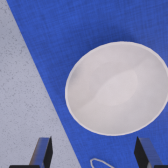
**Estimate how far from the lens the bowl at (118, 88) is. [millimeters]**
The estimated depth of the bowl at (118, 88) from the camera is 229 millimeters.

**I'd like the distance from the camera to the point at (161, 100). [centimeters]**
The distance between the lens and the point at (161, 100) is 20.6 centimeters.

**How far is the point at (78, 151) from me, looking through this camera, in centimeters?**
The distance between the lens and the point at (78, 151) is 28.8 centimeters.

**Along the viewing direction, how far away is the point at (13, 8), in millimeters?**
The point at (13, 8) lies at roughly 188 millimeters from the camera.

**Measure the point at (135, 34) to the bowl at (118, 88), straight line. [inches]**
distance from the point at (135, 34) to the bowl at (118, 88) is roughly 3.2 inches

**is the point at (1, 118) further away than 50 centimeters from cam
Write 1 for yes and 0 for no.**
0

